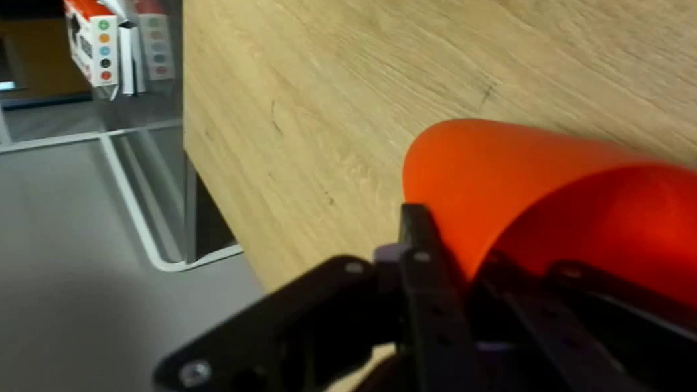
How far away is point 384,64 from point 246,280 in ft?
3.589

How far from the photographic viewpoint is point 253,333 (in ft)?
0.327

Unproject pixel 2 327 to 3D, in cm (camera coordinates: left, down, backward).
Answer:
(76.4, 29.2, -105.2)

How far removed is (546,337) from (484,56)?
0.219 metres

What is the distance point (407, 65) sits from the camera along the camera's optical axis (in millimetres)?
333

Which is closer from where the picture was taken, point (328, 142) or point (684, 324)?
point (684, 324)

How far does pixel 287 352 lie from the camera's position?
0.332ft

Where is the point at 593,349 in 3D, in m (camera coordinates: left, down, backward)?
(-0.044, 0.028, -0.090)

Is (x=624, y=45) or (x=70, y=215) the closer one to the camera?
(x=624, y=45)

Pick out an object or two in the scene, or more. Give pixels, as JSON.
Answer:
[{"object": "cup", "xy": [485, 158]}]

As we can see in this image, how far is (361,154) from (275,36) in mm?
165

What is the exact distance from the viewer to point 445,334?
9.4 centimetres

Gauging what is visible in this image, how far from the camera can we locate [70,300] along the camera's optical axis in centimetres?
114.7

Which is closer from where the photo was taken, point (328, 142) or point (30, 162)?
point (328, 142)

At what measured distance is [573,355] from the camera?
8.8cm

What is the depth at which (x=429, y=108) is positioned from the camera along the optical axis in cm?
32.7

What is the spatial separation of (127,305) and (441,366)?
1.248 metres

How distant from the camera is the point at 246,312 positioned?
4.19 inches
